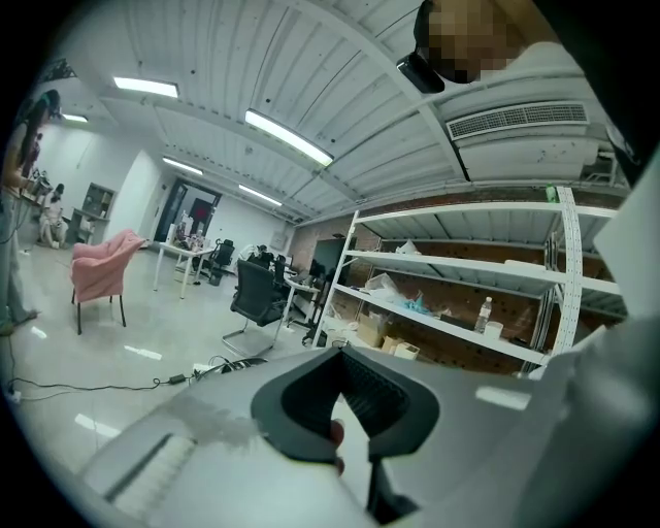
Is the point at (299,135) less than 2 feet away from where the picture was taken? Reply YES or NO.
NO
Can you tell me which is farther away, the point at (223,195) or the point at (394,287)?
The point at (223,195)
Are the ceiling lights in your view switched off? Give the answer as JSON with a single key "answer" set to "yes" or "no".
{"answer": "no"}
If I'm looking through this camera, how far away is the black office chair at (258,295) (feet)? Round it. Write numbers in words.
Five feet
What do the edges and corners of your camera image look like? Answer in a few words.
Dark, with a rounded vignette
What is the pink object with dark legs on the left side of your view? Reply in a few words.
A pink armchair
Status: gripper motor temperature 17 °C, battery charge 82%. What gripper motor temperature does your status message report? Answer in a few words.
17 °C
